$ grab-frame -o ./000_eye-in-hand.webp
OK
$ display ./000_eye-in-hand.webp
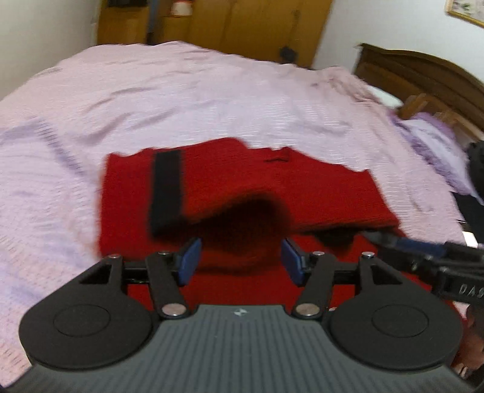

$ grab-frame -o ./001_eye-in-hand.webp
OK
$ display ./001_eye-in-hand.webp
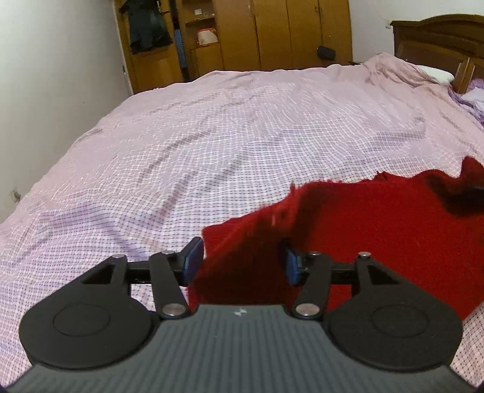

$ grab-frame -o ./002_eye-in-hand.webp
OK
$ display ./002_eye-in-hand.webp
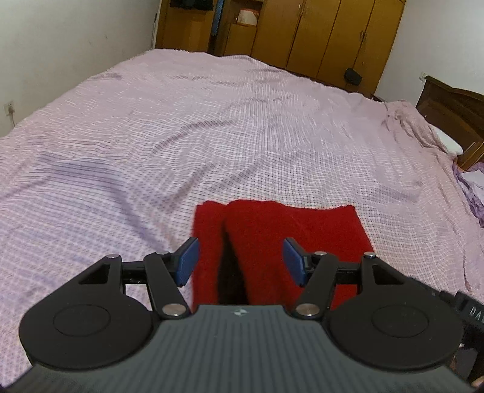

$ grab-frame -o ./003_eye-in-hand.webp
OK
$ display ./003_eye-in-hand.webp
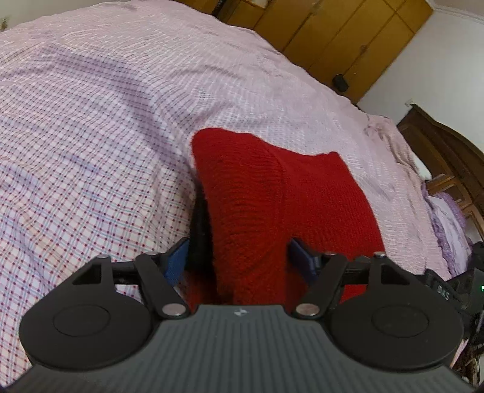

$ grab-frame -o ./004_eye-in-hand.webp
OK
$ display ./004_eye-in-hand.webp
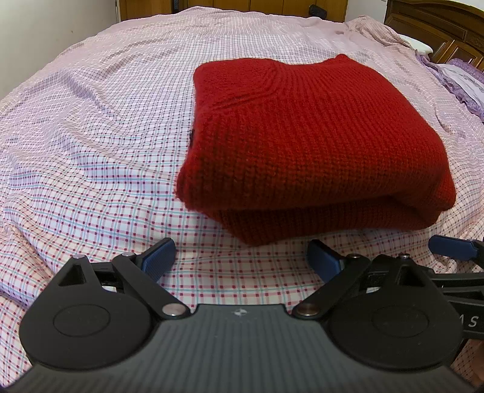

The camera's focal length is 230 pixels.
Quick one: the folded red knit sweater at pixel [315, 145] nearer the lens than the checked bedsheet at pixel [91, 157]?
yes
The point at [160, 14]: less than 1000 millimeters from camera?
no
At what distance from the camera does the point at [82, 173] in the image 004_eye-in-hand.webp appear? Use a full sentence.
The distance between the lens and the point at [82, 173] in the image 004_eye-in-hand.webp is 181 millimeters.
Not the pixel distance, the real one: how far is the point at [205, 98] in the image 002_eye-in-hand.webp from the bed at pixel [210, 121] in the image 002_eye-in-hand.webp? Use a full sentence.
distance from the point at [205, 98] in the image 002_eye-in-hand.webp to the bed at pixel [210, 121] in the image 002_eye-in-hand.webp is roughly 159 millimeters
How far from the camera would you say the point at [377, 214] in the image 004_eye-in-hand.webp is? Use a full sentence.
Measured from the camera, the point at [377, 214] in the image 004_eye-in-hand.webp is 117 millimeters away.
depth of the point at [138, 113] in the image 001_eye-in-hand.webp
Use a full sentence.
The photo places the point at [138, 113] in the image 001_eye-in-hand.webp at a depth of 801 millimeters.
